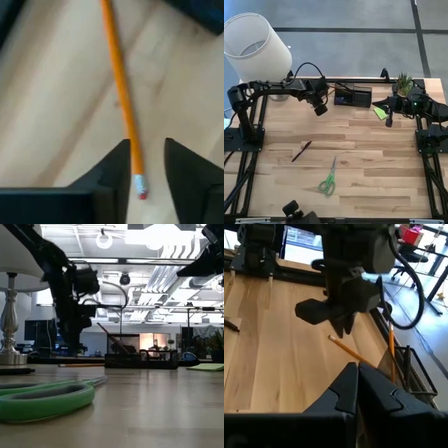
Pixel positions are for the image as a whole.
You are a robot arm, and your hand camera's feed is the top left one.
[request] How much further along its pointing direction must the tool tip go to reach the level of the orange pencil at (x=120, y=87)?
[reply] 0.052 meters
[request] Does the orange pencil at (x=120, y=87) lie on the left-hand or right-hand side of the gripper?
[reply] Left
